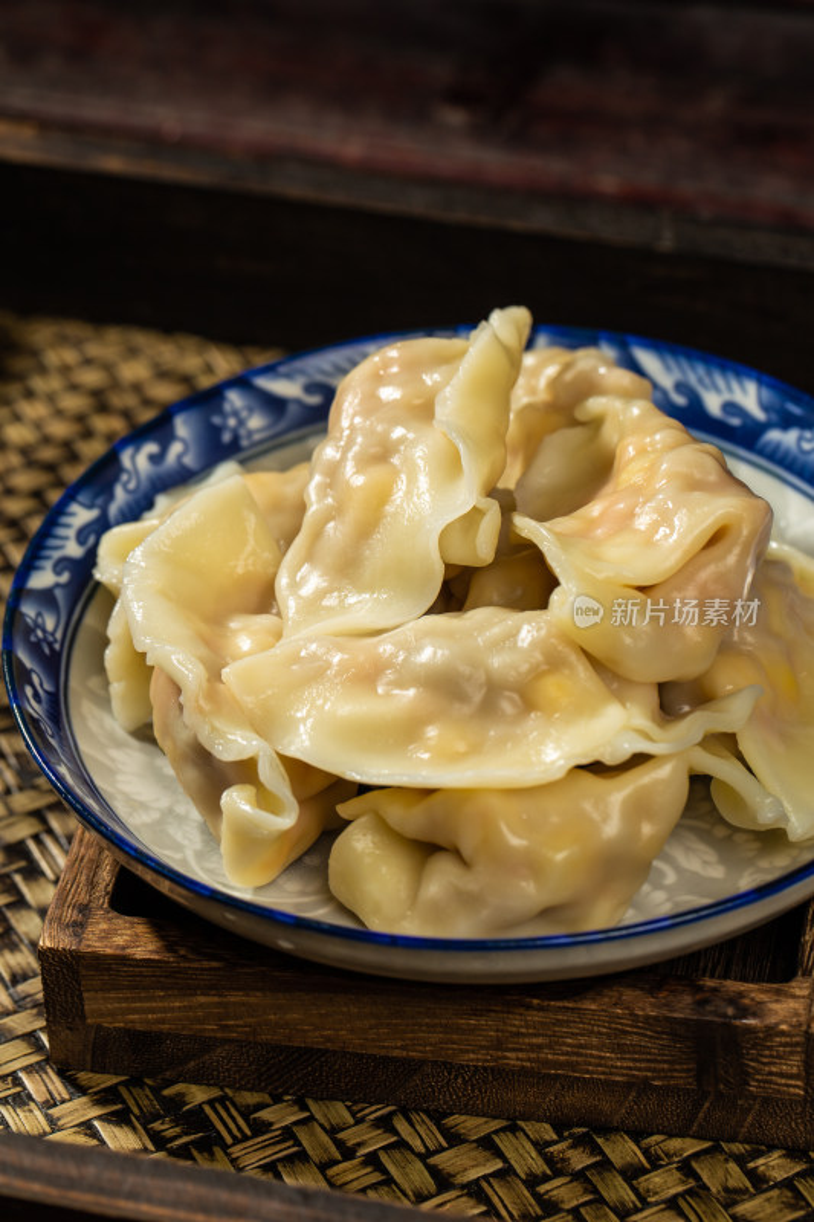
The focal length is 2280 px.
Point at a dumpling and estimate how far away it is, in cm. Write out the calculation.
Pixel: (457, 703)
Opposite edges: (232, 694), (746, 717)
Span in the image = sqrt((746 - 232)**2 + (717 - 694)**2) = 515 px
Actual span ~ 8.7 cm
Distance from the camera = focal length * actual span / span in the image = 2280 * 8.7 / 515 = 38.5 cm
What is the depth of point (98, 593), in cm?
44.3
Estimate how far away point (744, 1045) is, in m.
0.371
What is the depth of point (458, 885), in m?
0.372
